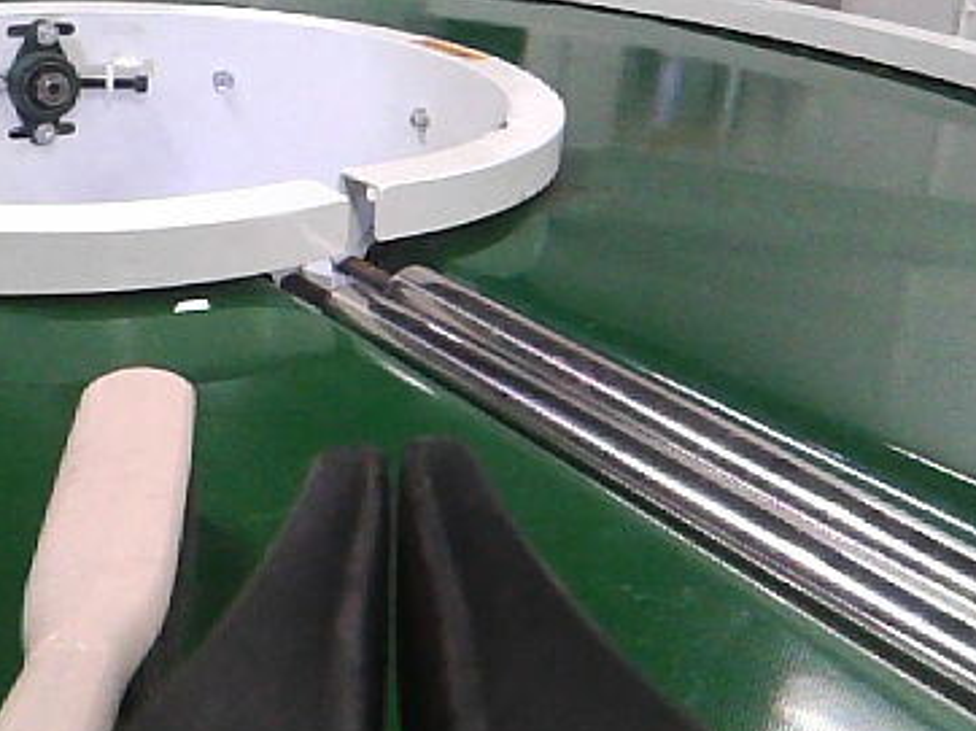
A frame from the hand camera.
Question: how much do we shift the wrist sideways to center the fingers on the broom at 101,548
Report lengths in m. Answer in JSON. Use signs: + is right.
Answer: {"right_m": -0.072}

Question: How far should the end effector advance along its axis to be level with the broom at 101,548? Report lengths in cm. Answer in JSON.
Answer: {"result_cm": 18.8}

